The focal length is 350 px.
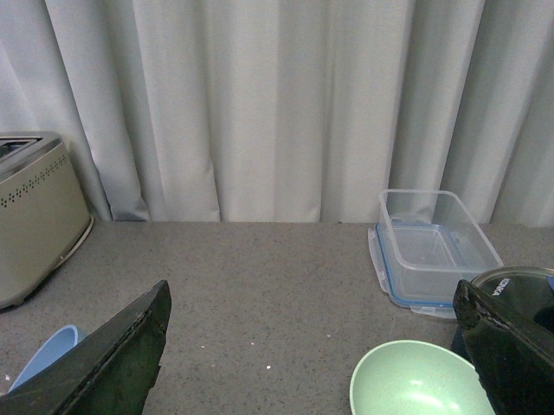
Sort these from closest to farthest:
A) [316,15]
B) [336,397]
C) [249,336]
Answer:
[336,397] < [249,336] < [316,15]

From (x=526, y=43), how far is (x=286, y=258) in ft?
1.533

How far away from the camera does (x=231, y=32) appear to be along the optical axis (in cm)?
48.2

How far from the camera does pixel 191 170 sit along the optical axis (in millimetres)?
587

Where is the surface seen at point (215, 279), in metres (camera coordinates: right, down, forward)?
(-0.092, 0.101, 0.509)

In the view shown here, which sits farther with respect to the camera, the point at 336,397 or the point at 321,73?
the point at 321,73

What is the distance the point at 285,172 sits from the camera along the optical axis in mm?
589

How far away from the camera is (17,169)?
460mm

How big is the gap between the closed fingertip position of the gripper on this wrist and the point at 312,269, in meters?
0.436

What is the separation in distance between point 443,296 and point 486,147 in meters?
0.285

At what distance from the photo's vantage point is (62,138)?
0.567 m

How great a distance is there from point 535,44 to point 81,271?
748mm

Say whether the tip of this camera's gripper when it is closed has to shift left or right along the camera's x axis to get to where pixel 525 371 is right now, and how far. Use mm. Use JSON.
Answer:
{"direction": "right", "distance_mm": 46}

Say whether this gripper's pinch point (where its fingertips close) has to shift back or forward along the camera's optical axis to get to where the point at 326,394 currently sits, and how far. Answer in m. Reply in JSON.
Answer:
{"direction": "forward", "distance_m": 0.258}

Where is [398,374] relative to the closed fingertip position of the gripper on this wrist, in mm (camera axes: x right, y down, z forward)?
(117, 146, 254)

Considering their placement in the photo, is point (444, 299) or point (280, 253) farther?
point (280, 253)

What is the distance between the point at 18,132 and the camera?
552mm

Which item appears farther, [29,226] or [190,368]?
[29,226]

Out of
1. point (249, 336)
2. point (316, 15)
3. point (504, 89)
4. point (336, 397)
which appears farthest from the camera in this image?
point (504, 89)

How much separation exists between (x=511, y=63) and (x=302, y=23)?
1.031 ft

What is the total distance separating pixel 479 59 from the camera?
52.5 centimetres

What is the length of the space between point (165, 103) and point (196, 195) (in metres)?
0.166

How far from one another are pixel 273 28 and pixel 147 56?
18.3 centimetres

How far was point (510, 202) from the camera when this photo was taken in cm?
63.0

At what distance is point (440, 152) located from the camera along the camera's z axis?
564 millimetres

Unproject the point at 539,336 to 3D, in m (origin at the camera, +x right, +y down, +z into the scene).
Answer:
(0.056, 0.027, 0.074)

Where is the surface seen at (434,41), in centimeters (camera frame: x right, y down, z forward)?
(23.0, -24.9, 49.8)
